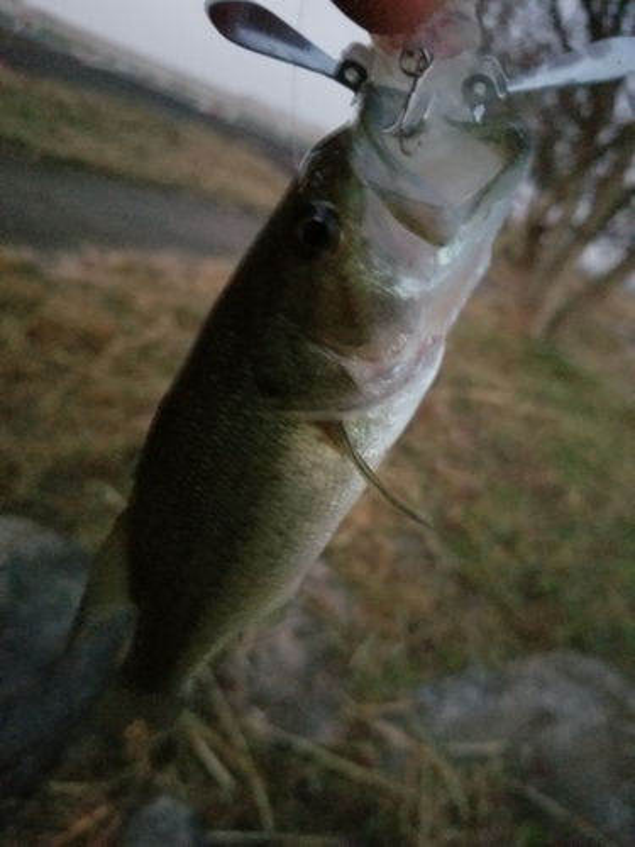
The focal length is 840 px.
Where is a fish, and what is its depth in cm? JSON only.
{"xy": [305, 368], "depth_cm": 26.4}
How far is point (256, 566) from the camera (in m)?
0.298
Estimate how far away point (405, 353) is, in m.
0.260
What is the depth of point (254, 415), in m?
0.275
